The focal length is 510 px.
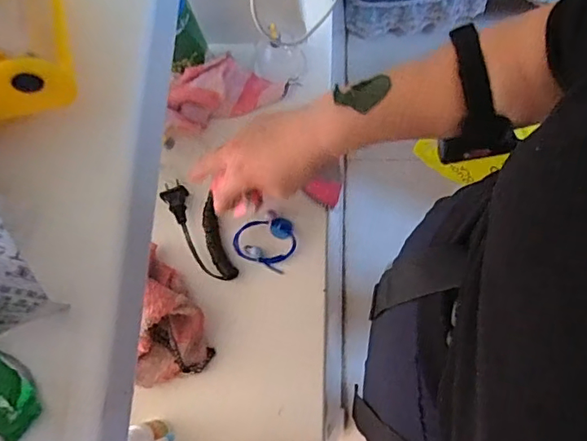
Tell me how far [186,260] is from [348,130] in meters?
0.240

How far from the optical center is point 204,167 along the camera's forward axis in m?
0.498

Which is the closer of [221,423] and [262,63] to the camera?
[221,423]

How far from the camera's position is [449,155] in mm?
464

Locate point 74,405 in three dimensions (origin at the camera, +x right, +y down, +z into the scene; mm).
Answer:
(-58, 50, 149)

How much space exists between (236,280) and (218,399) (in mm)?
118

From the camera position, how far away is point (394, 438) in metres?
0.352

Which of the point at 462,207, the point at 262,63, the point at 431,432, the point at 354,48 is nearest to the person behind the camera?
the point at 431,432

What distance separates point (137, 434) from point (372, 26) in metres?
1.342

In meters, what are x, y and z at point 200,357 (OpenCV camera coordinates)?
(-0.087, 0.133, 0.517)

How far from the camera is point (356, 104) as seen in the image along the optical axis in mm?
412

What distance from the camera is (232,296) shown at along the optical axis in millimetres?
549

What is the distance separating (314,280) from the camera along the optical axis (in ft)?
1.799

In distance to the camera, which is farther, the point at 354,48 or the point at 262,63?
the point at 354,48

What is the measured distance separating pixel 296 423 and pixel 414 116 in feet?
1.036

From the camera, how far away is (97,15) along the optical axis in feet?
0.605

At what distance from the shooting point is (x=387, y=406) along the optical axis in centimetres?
36.6

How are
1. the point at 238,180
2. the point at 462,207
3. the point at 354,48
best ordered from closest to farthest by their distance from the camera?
1. the point at 462,207
2. the point at 238,180
3. the point at 354,48

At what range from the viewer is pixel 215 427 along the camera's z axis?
20.29 inches

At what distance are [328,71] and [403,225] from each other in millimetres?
852

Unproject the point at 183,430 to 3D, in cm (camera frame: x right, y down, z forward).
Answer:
(-10.3, 20.3, 51.6)

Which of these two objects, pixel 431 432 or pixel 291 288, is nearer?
pixel 431 432

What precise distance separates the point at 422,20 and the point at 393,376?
134.5 cm
